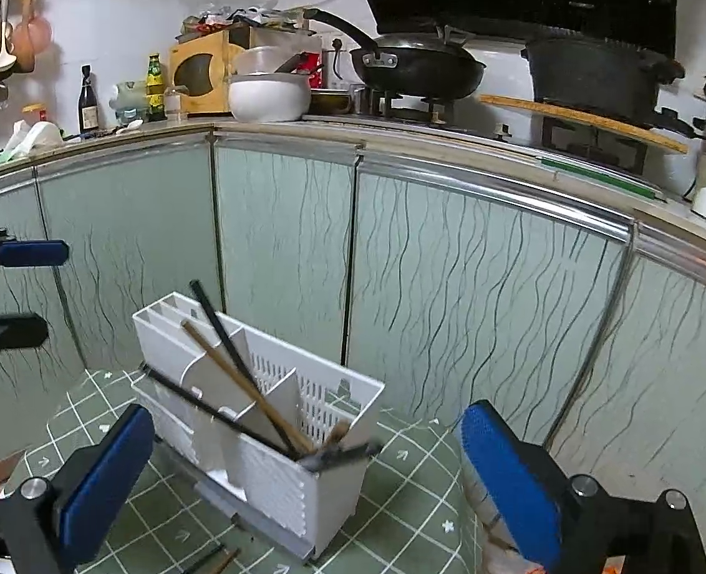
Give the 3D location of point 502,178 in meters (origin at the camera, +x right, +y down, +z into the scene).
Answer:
(0.207, -0.149, 0.485)

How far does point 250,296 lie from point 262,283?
0.082 metres

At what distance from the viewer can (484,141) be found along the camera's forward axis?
550 mm

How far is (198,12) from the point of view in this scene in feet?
3.586

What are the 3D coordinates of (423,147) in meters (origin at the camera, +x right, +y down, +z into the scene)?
(0.111, -0.211, 0.553)

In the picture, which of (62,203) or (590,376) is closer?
(590,376)

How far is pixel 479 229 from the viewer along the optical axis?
21.01 inches

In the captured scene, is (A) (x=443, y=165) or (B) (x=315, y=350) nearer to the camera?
(A) (x=443, y=165)

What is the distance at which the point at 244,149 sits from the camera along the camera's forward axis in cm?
80.4

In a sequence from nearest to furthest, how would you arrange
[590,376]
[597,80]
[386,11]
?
1. [590,376]
2. [597,80]
3. [386,11]

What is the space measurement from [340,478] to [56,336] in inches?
31.52

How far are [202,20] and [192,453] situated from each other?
1316 mm

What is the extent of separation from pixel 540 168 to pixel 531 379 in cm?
31.1

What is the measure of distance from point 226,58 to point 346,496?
1175 mm

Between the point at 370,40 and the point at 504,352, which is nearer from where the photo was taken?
the point at 504,352

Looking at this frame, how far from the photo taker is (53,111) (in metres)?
0.885

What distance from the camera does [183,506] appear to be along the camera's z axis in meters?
0.331

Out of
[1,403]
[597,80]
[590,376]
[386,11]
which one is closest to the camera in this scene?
[590,376]

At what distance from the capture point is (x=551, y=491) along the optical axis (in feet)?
0.229

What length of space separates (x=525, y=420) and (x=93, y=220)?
0.940 metres

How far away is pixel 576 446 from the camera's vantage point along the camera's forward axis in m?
0.495

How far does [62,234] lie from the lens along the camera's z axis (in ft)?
2.111

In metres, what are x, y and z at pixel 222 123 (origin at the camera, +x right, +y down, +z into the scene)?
(-0.303, -0.398, 0.830)
